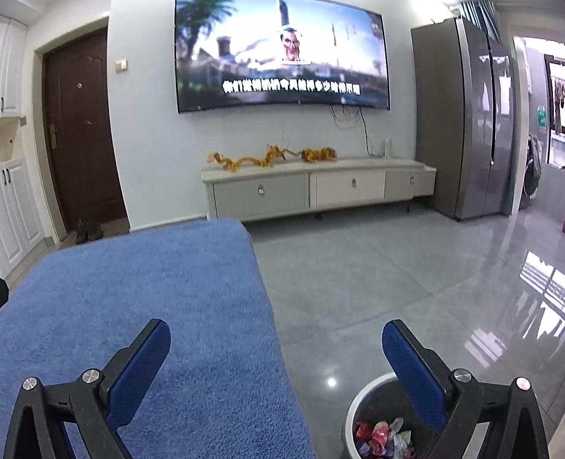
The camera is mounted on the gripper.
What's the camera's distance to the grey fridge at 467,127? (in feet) Roughly 4.8 ft.
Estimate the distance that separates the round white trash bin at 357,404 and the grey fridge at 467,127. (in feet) Roughly 6.6 ft.
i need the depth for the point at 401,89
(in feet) Roughly 5.9 ft.
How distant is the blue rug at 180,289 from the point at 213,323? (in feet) Roughly 0.3 ft.
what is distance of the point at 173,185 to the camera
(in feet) Roughly 5.2 ft.
